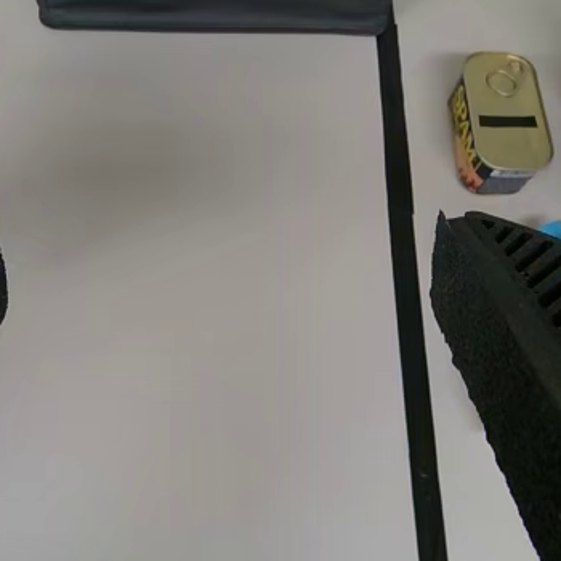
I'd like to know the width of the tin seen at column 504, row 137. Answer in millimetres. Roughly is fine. Around 64 mm across.
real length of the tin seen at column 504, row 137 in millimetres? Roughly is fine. Approximately 107 mm.
